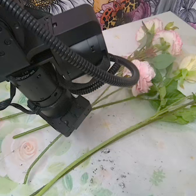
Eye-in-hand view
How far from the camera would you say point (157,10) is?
It's 79.8 cm away.
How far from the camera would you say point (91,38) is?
It's 22.5 cm away.
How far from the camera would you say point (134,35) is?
It's 65.4 cm away.
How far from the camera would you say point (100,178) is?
It's 35.5 cm away.
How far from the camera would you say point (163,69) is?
It's 47.9 cm away.
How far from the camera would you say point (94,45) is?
It's 22.6 cm away.
